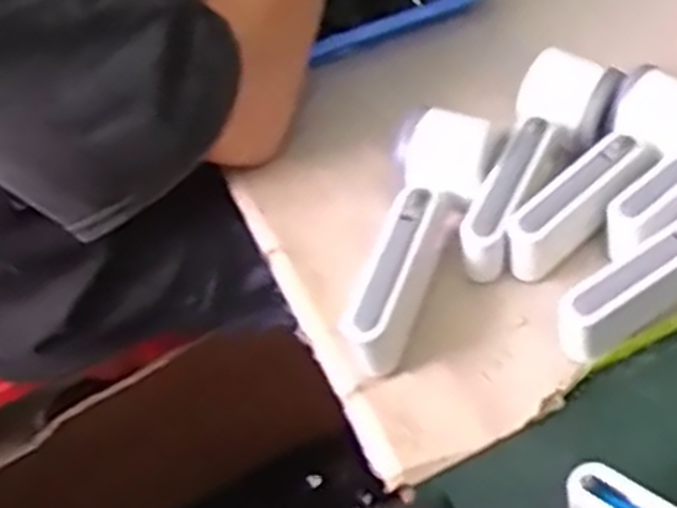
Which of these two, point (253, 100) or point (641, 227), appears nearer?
point (641, 227)

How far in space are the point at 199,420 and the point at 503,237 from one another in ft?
2.065

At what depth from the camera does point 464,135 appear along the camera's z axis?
52.1cm

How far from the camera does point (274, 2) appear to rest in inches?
21.56

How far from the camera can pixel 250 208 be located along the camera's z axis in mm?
587

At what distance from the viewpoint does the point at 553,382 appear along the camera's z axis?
472 millimetres

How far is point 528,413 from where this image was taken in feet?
1.528

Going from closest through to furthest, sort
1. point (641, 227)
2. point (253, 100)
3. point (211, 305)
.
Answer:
point (641, 227), point (253, 100), point (211, 305)

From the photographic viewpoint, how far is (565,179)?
20.15 inches

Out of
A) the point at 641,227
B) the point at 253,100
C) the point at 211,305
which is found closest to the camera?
the point at 641,227

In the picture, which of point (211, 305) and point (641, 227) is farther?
point (211, 305)

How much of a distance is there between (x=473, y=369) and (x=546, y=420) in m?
0.048

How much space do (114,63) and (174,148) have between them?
0.059 meters

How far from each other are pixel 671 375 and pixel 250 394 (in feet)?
2.172

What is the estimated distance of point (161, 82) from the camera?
0.524m

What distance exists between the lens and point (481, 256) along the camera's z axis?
49.6 cm

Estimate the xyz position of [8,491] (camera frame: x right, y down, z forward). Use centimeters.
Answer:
(-27.2, 19.9, 84.9)

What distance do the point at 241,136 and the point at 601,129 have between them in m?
0.215

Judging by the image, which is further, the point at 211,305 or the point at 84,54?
the point at 211,305

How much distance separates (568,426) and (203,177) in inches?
16.05

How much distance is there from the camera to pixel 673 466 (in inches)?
17.42

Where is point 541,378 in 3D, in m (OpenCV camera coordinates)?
(0.106, 0.065, 0.474)

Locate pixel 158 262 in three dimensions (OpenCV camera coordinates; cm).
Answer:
(-14.2, 0.6, 79.0)
